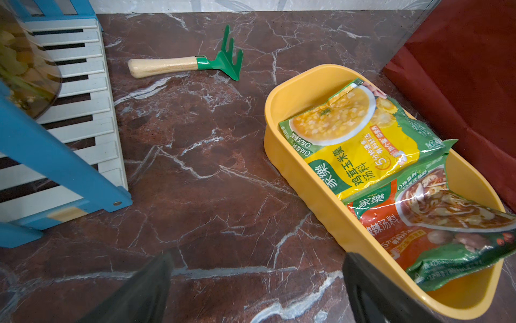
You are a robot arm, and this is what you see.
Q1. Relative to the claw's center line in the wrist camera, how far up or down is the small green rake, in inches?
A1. up: 3.2

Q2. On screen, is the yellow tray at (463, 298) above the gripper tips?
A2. no

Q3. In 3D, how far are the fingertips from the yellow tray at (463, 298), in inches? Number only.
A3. 6.7

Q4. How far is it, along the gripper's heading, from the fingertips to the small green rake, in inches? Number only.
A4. 8.0

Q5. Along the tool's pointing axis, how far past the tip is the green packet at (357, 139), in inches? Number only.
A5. 4.8

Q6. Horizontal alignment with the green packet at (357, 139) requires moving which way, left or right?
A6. right

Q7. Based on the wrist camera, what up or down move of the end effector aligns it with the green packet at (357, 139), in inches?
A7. up: 0.7

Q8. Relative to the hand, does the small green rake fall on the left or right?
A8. left

